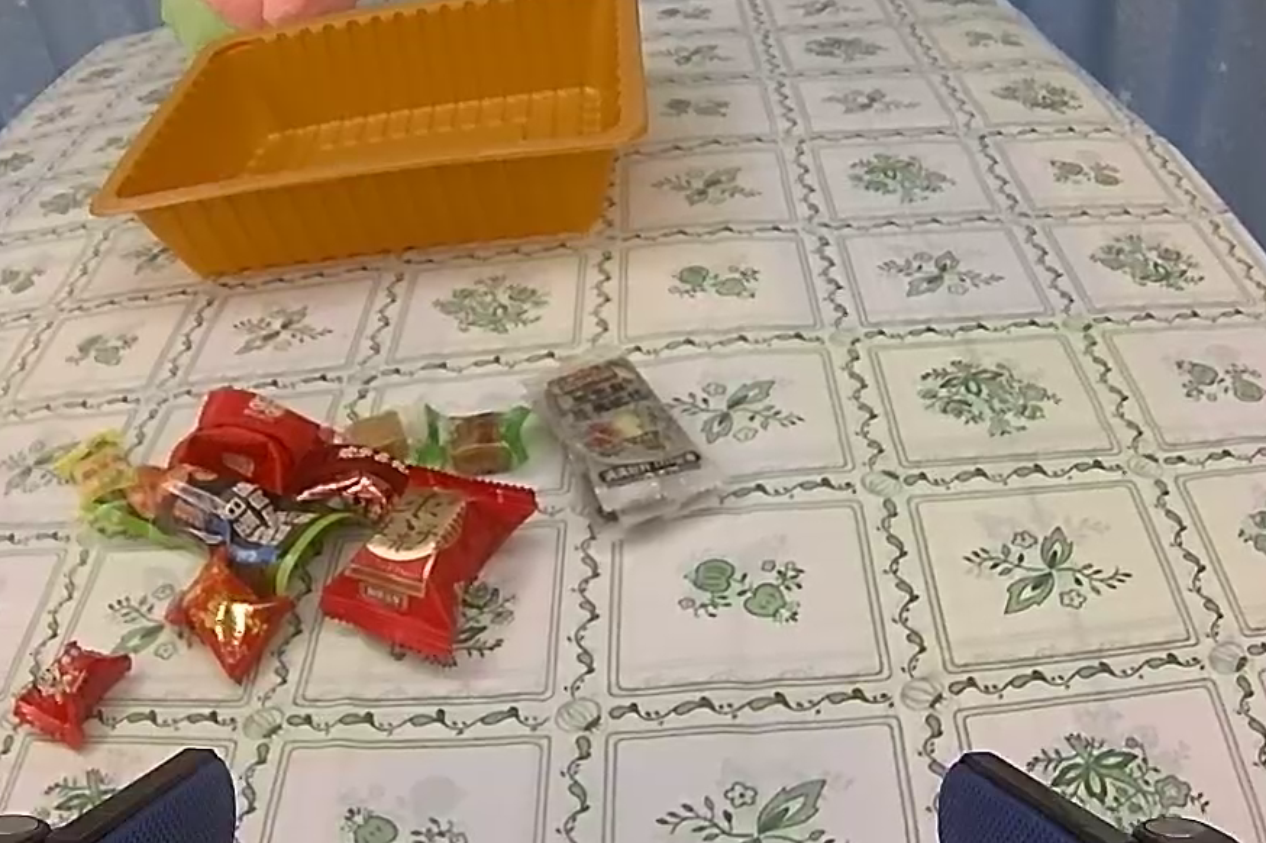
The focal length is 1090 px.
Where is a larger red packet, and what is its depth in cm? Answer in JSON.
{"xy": [400, 587], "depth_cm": 33.4}
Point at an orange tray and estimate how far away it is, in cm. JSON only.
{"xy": [481, 116], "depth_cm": 62.0}
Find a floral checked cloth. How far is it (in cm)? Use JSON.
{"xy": [1061, 488], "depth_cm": 35.5}
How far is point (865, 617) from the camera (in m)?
0.330
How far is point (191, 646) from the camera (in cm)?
35.8
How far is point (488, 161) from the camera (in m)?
0.460
